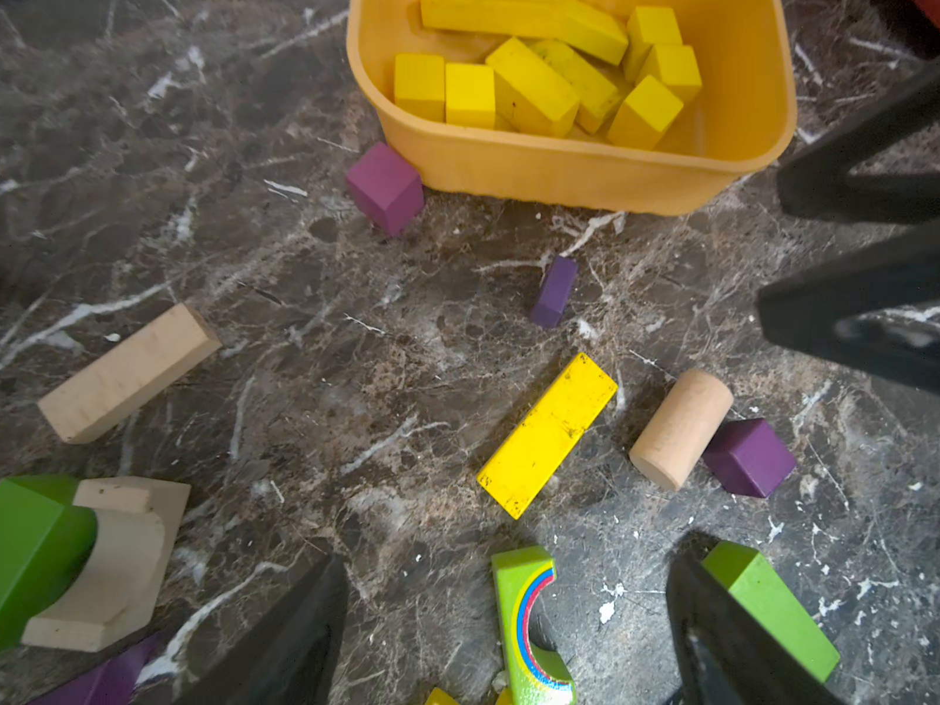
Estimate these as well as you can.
the wooden cylinder near [674, 439] left-right relation to gripper: right
vertical TCP jog to the small purple block near [384, 182] in wrist frame: 67 mm up
the yellow bar near [525, 461] fingertip range: 116 mm
lateral correction for the small purple block near [384, 182]: left
camera depth of the wooden cylinder near [674, 439]: 209 mm
